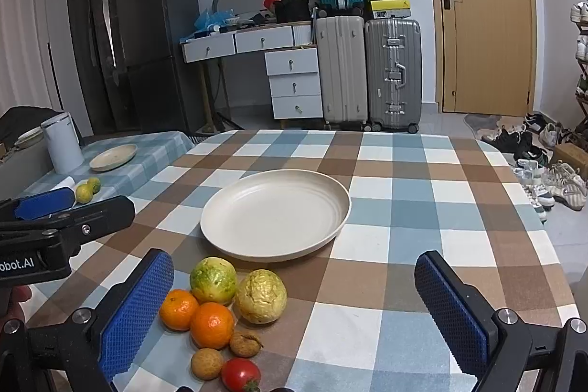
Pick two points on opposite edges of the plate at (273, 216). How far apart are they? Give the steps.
Actual span ≈ 20.1 cm
Opposite edges: (201, 227), (350, 204)
Apparent span = √((350 − 201)² + (227 − 204)²) = 151 px
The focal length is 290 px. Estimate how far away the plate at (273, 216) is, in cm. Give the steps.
Depth = focal length × actual span / apparent span = 290 × 20.1 / 151 = 38.6 cm
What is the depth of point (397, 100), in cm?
179.0
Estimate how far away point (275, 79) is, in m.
1.981
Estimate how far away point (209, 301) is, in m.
0.256
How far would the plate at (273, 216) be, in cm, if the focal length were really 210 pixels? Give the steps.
Depth = focal length × actual span / apparent span = 210 × 20.1 / 151 = 28.0 cm
